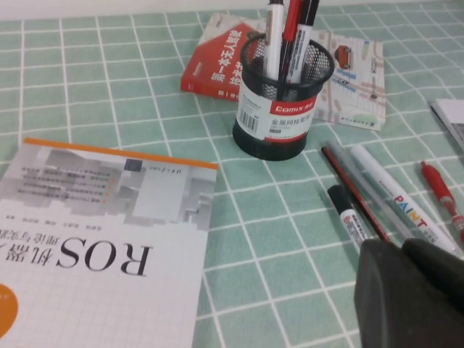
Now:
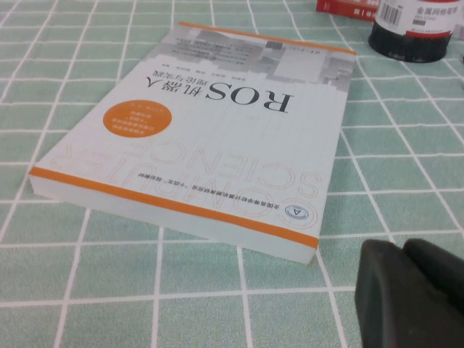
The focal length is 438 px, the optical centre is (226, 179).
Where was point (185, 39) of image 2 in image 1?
[32, 168]
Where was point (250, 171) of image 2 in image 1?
out of view
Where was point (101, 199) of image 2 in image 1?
out of view
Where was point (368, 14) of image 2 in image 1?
[232, 95]
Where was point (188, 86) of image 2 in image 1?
[37, 250]
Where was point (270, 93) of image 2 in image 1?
[128, 246]
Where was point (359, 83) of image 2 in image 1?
[223, 200]
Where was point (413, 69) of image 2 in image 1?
[274, 172]
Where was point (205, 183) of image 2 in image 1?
out of view
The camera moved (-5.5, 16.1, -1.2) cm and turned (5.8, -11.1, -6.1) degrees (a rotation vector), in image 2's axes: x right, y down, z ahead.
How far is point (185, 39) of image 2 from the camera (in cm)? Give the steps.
In image 1: (32, 168)
Lens distortion: small
With the camera's turn undone = (32, 168) rotated by (-5.8, 11.1, 6.1) degrees = (126, 197)
Parallax in y = 197 - 39 = 158 px
Pixels from centre = 197 - 179 = 18 px
Depth = (focal length * move down - pixels from centre * move ahead) / parallax = (438 * 16.1 - 18 * (-1.2)) / 158 = (7051.8 - (-21.6)) / 158 = 7073.4 / 158 = 44.8 cm
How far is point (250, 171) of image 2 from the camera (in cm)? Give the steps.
In image 1: out of view, so can't triangulate
Depth: about 29.8 cm
